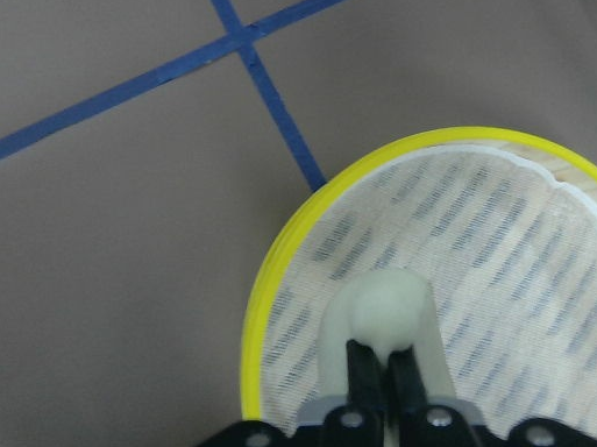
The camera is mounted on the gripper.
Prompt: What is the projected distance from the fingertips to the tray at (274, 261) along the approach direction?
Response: Looks like 73 millimeters.

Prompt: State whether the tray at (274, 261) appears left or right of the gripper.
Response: Left.

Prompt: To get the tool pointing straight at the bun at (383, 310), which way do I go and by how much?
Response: Translate 0 millimeters right and 23 millimeters up.

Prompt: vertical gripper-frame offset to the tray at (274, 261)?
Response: Just 16 millimeters up.

